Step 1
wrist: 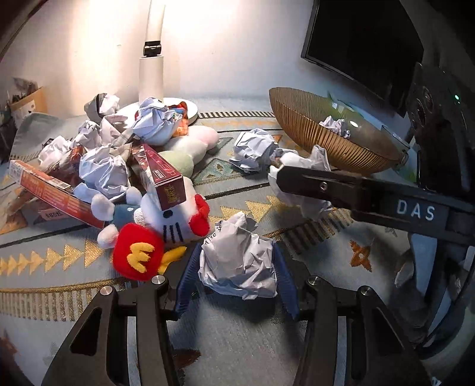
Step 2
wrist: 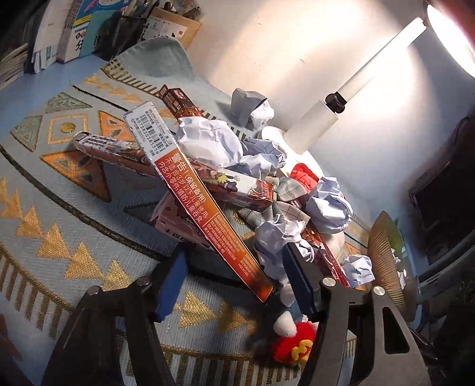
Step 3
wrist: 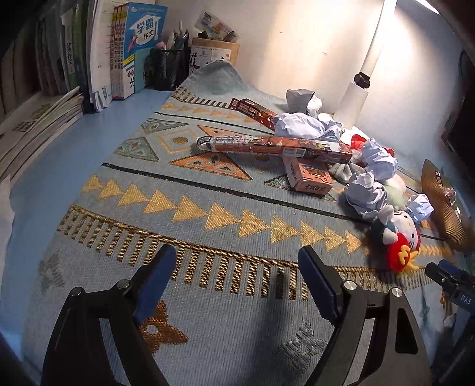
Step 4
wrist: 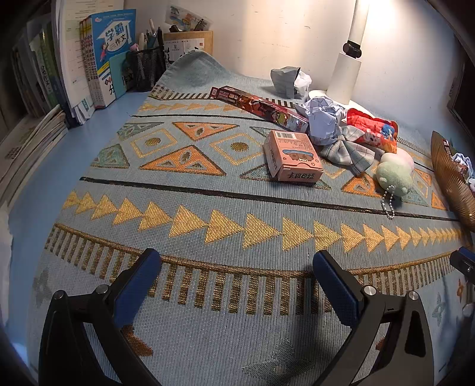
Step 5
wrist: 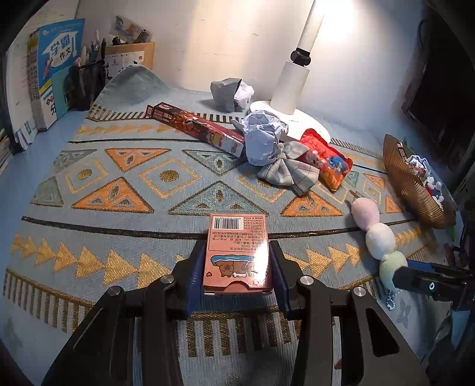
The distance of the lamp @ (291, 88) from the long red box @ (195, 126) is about 19.2 cm.
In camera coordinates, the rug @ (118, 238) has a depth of 11.8 cm.
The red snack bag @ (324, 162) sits 21.2 cm from the camera.
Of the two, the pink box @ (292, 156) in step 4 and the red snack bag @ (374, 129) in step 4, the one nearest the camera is the pink box.
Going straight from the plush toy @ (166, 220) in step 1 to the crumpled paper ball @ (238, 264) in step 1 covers 5.6 cm.
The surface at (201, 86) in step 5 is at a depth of 33.1 cm.
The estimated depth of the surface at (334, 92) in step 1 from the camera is 53.0 cm.
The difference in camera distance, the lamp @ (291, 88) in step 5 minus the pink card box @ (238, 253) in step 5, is 16.3 cm.
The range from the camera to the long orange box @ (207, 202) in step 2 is 10.3 cm.
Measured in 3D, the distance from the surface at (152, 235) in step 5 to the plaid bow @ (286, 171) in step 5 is 14.8 cm.
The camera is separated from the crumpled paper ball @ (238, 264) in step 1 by 9.8 cm.
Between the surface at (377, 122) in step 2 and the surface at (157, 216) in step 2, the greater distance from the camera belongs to the surface at (377, 122) in step 2.
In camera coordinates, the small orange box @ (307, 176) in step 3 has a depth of 17.2 cm.
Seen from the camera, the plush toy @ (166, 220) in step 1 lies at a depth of 11.7 cm.
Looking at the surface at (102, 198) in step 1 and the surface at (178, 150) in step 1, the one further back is the surface at (178, 150) in step 1.
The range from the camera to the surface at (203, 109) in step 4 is 24.1 cm.
